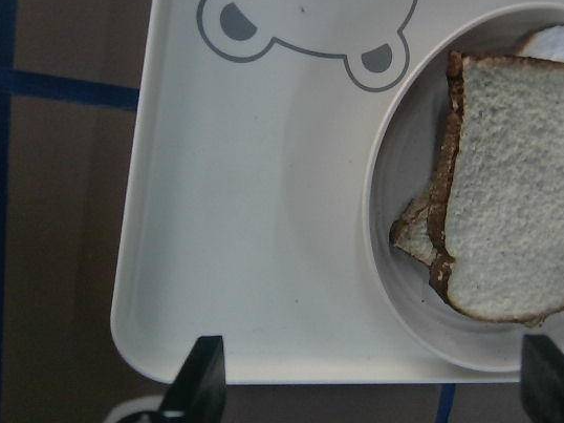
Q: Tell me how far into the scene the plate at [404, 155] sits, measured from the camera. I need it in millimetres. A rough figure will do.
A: The plate appears at a camera distance of 249 millimeters.
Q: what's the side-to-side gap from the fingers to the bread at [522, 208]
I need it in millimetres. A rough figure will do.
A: The horizontal offset in the image from the tool tip to the bread at [522, 208] is 81 millimeters right.
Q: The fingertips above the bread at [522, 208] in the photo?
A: No.
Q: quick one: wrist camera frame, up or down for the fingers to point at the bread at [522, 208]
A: To face the bread at [522, 208] head-on, the arm should shift in its camera frame up.
